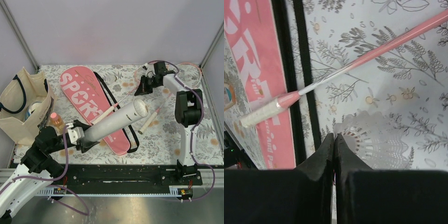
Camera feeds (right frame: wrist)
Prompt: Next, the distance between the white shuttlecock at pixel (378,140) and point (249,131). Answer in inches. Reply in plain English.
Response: distance from the white shuttlecock at pixel (378,140) to point (249,131) is roughly 15.8 inches

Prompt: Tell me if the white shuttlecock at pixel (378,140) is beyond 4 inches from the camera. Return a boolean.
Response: True

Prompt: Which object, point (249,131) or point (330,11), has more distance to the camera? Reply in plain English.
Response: When point (249,131) and point (330,11) are compared by camera distance, the farther is point (249,131).

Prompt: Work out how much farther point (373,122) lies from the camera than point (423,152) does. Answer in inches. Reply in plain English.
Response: Subtracting the depth of point (423,152) from that of point (373,122) gives 1.2 inches.

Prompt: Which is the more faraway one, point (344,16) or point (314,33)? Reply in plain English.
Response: Measured from the camera, the farther of point (344,16) and point (314,33) is point (314,33).

